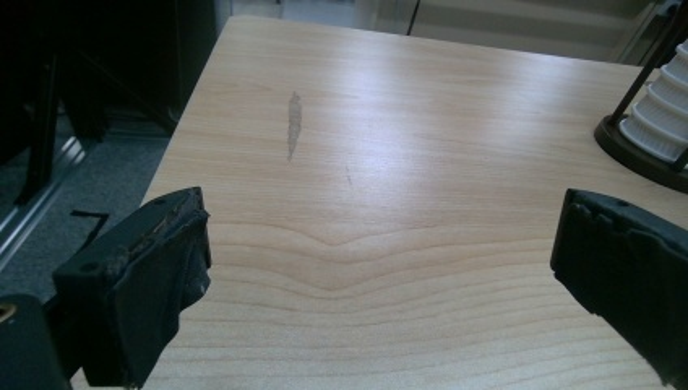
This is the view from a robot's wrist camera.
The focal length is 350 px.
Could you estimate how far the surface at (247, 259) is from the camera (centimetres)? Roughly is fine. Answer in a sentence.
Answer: The surface at (247, 259) appears at a camera distance of 16 centimetres.
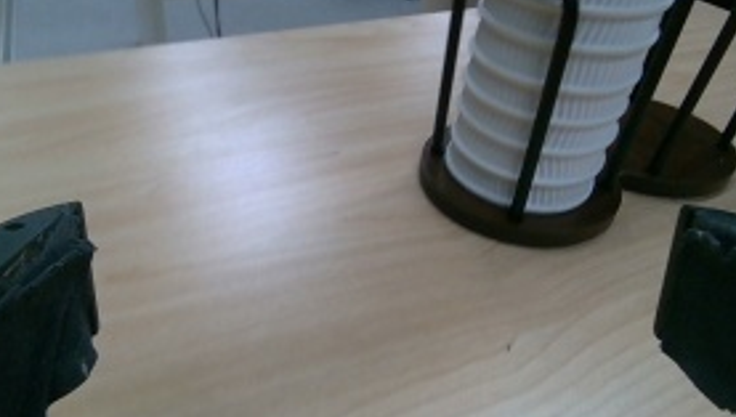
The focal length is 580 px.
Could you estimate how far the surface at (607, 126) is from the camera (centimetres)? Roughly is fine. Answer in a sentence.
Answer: The surface at (607, 126) appears at a camera distance of 27 centimetres.
